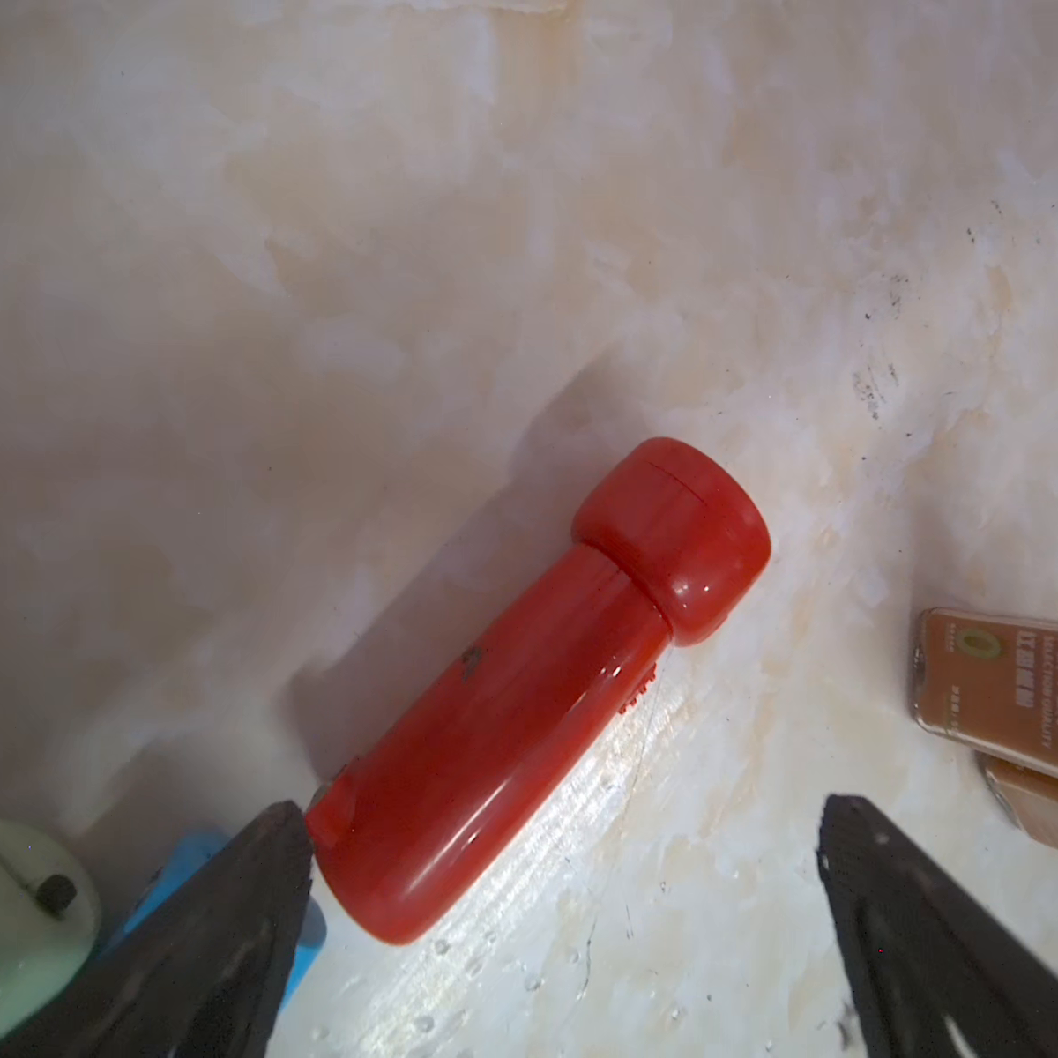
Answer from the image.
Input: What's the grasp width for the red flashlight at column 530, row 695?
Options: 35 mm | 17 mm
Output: 35 mm
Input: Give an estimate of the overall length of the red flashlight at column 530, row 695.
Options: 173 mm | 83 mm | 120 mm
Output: 120 mm
